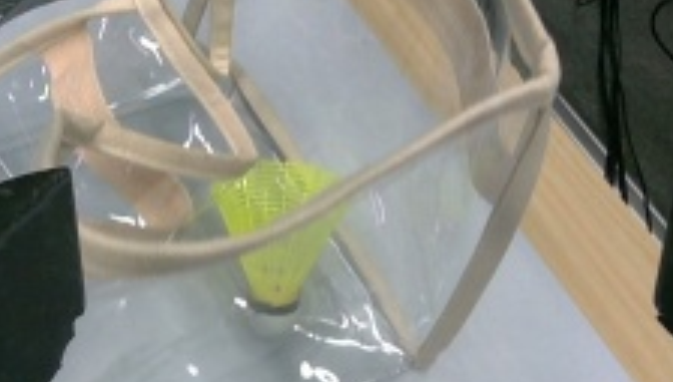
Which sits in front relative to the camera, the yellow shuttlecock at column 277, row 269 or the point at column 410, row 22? the yellow shuttlecock at column 277, row 269
